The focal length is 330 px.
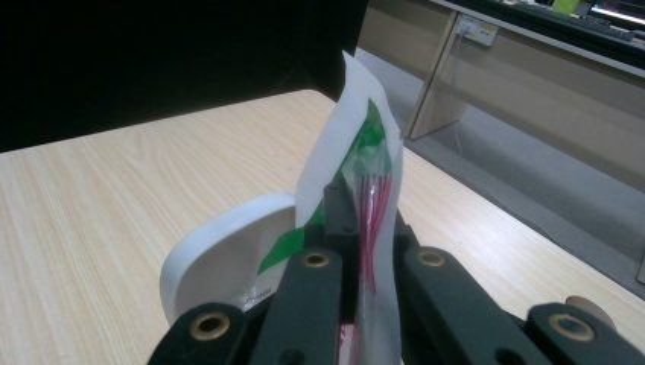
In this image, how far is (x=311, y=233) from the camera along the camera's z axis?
0.282 ft

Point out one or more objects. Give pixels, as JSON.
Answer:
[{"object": "green-and-white panel", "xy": [358, 143]}]

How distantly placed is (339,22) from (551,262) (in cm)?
107.1

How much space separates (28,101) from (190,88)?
1.268ft

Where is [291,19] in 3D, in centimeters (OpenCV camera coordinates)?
(-10.6, -56.5, 114.0)

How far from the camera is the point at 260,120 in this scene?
1.735 feet

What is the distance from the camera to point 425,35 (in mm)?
1585

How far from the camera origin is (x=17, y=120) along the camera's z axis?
73.5cm

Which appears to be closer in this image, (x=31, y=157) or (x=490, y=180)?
(x=31, y=157)

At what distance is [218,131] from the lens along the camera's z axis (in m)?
0.484

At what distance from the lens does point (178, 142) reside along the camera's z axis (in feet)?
1.473

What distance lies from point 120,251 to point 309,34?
3.742ft

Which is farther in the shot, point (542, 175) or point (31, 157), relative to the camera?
point (542, 175)

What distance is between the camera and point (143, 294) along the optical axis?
11.10 inches

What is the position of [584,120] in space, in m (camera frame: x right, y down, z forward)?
(1.037, -0.242, 1.294)

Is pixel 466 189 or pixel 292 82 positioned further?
pixel 292 82

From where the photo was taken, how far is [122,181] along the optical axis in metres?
0.376

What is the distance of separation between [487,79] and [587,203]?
90.8 centimetres
